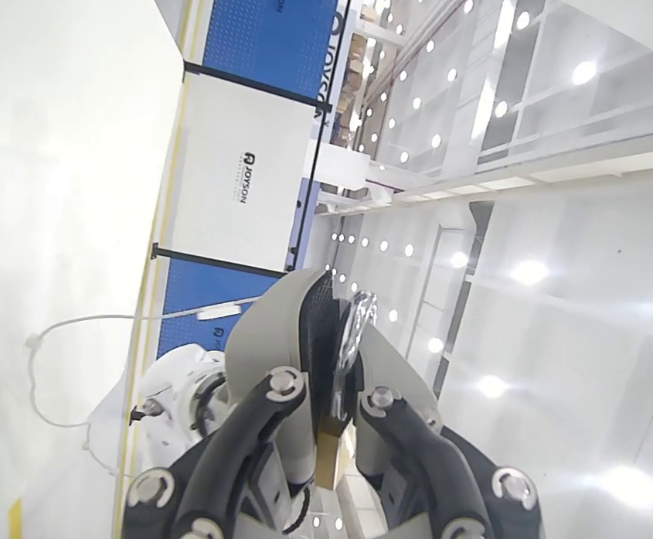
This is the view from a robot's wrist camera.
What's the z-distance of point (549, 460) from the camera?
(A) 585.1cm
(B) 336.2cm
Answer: B
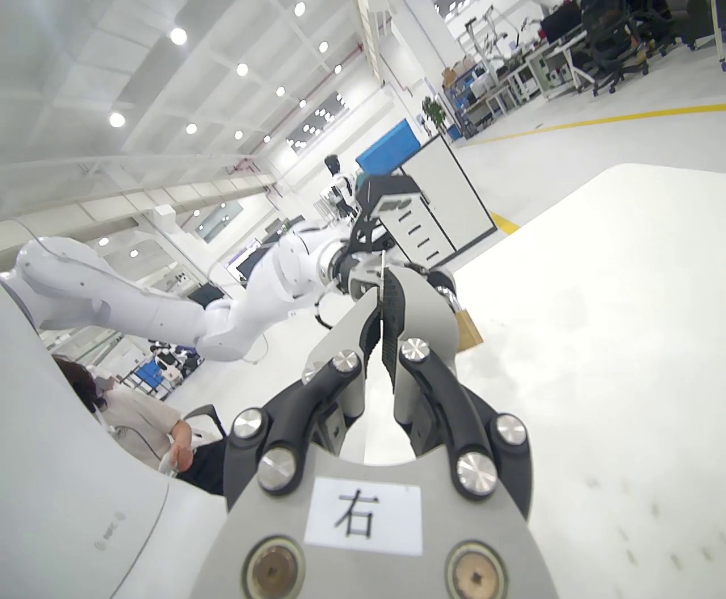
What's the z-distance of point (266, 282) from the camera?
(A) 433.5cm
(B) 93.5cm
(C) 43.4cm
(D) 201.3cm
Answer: C
